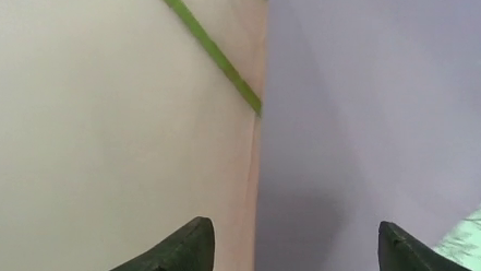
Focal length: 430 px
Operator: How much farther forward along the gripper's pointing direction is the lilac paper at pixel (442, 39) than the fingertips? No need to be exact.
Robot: 9 cm
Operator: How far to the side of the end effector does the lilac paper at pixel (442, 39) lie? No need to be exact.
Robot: Right: 7 cm
